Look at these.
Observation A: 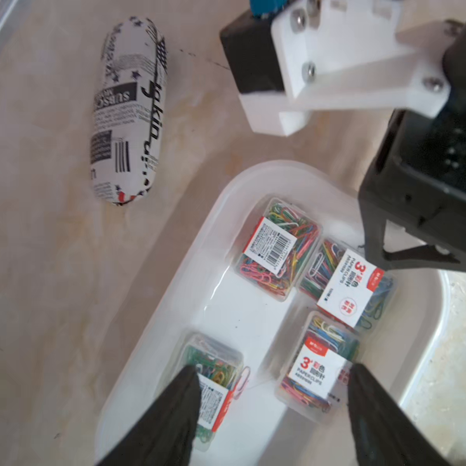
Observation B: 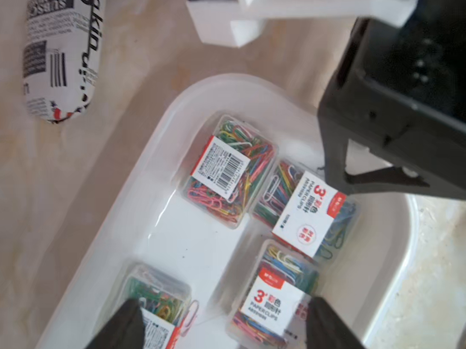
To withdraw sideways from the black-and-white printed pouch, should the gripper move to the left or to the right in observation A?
right

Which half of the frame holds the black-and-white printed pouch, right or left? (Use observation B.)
left

